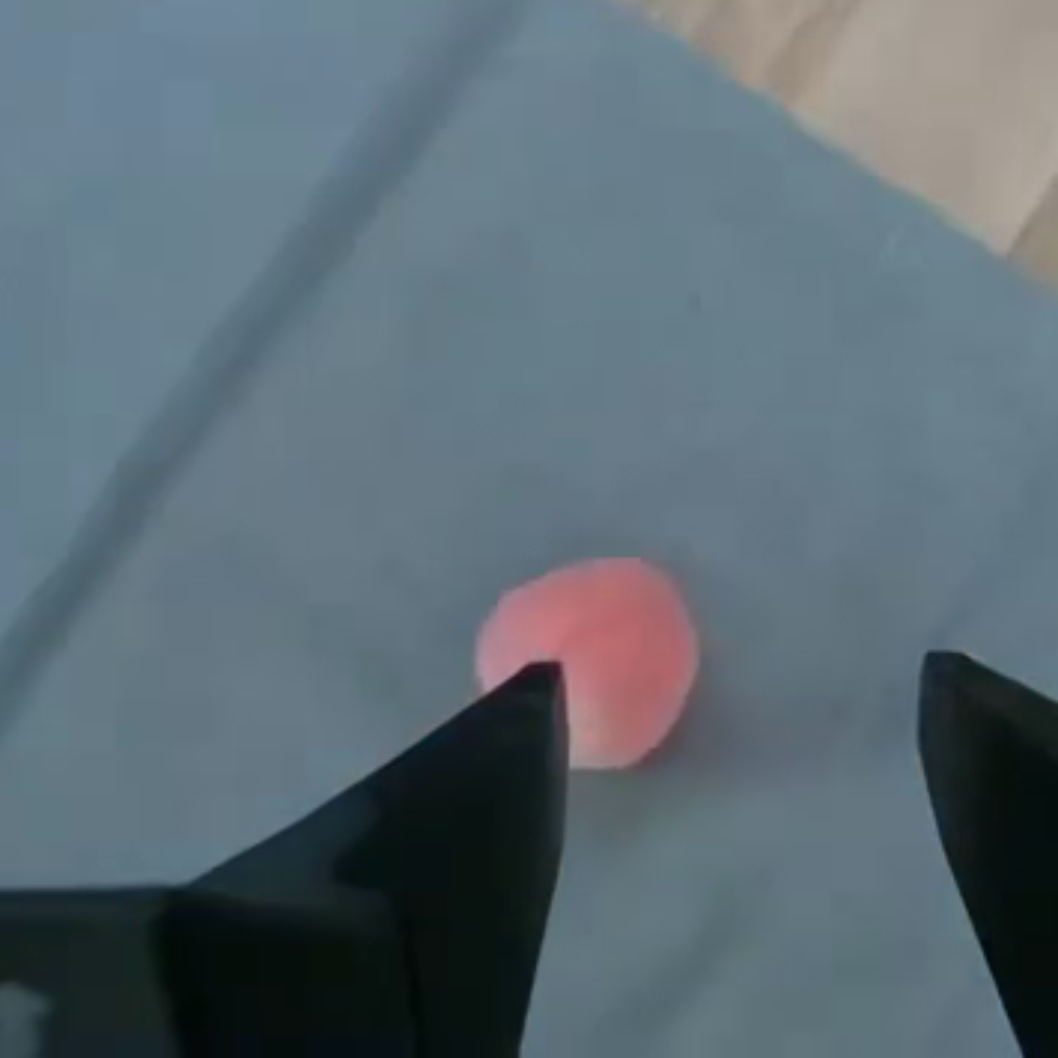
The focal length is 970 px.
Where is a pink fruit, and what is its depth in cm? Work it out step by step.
Location: (597, 621)
Edge pixels: (522, 585), (675, 718)
Span in pixels = √((675 − 522)² + (718 − 585)²) = 203 px
Physical span ≈ 3.4 cm
Depth = focal length × physical span ÷ span in pixels = 970 × 3.4 ÷ 203 = 16.2 cm
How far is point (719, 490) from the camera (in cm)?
16.6
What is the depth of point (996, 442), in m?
0.17
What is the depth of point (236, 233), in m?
0.16
